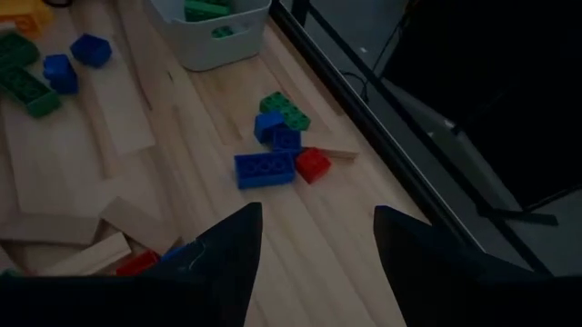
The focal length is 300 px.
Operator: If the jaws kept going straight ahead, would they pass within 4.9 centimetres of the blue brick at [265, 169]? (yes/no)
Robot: no
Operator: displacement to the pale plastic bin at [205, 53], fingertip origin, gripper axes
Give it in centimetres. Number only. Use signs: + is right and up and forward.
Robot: -12.8, 5.7, 32.1
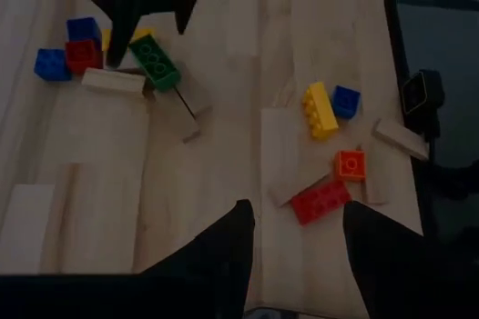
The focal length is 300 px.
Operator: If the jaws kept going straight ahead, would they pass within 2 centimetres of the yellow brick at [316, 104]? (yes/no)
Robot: no
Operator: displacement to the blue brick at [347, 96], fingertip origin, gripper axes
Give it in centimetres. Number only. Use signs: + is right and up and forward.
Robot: 8.1, 1.1, 28.7
